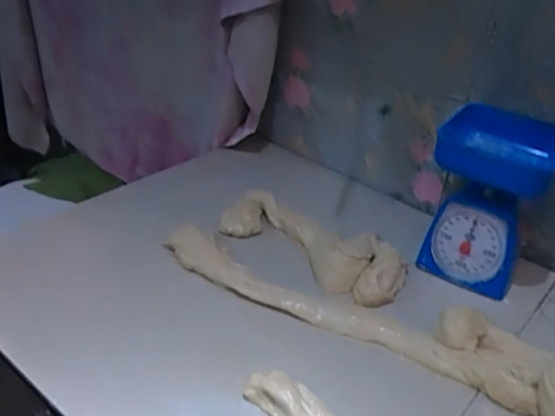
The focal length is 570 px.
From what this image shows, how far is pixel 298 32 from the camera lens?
84.5cm

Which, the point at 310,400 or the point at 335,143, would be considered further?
the point at 335,143

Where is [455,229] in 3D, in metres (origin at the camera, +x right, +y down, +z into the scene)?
(0.234, 0.029, 0.736)

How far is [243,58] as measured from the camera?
981 millimetres

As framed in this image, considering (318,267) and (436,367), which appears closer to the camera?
(436,367)

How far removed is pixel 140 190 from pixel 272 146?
0.268m

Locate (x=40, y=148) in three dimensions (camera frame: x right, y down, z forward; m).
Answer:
(-0.842, -0.210, 2.056)

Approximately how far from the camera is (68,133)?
1911mm

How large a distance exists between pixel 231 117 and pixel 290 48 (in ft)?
0.891

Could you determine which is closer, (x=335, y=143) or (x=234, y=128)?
(x=335, y=143)

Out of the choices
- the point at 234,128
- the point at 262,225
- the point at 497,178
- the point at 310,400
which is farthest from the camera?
the point at 234,128

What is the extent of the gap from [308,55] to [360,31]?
9.0 centimetres

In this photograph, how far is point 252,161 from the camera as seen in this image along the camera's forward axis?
106.6 centimetres

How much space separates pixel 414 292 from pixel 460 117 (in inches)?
9.67

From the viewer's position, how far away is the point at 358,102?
36.58 inches

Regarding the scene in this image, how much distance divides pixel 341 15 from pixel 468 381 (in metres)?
0.526

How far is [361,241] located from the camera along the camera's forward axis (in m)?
0.788

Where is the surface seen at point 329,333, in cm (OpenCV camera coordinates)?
(6.2, 14.8, 67.0)

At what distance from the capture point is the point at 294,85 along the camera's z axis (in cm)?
94.7

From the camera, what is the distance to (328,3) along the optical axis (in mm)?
798

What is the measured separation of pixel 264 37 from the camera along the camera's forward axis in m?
0.932

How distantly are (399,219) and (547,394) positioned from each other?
395 millimetres

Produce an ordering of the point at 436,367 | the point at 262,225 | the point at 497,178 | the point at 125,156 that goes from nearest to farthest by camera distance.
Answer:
the point at 436,367 → the point at 497,178 → the point at 262,225 → the point at 125,156
